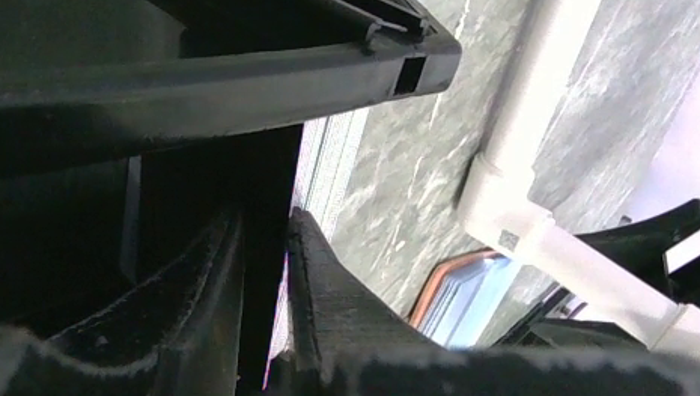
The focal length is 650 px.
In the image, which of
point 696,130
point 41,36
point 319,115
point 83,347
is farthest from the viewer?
point 696,130

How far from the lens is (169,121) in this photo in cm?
8.6

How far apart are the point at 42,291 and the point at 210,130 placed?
0.099 m

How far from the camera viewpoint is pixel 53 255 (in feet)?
0.536

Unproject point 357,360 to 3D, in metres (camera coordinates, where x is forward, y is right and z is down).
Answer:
(0.035, 0.000, 0.008)

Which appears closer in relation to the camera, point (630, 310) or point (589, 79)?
point (630, 310)

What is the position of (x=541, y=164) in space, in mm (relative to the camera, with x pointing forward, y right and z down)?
(484, 138, -25)

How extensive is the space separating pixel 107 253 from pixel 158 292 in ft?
0.303

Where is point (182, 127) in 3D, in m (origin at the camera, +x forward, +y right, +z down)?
(0.089, -0.023, -0.010)

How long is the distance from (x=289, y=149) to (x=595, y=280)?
266 millimetres

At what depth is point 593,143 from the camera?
1.873ft

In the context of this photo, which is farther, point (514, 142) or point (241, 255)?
point (514, 142)

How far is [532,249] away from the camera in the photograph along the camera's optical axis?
0.363 metres

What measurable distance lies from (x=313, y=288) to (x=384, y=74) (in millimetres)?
46

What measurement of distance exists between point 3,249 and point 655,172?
35.61 inches

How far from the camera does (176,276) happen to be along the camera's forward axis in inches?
3.91

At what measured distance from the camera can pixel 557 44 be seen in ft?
1.054

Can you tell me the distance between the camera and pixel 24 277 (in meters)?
0.160

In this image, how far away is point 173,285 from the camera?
0.314 ft

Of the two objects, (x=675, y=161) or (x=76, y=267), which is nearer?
(x=76, y=267)

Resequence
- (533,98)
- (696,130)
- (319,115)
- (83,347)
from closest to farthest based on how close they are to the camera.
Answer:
(83,347) → (319,115) → (533,98) → (696,130)

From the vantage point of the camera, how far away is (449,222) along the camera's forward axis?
402mm
